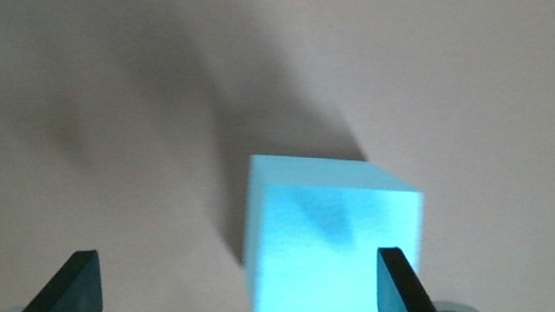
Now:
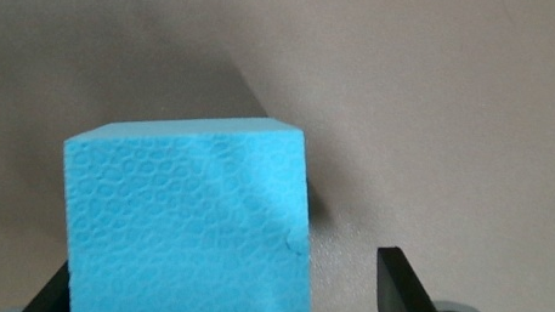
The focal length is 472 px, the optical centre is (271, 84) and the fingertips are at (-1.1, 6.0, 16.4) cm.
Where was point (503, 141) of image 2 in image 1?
[545, 185]
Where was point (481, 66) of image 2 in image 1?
[533, 125]
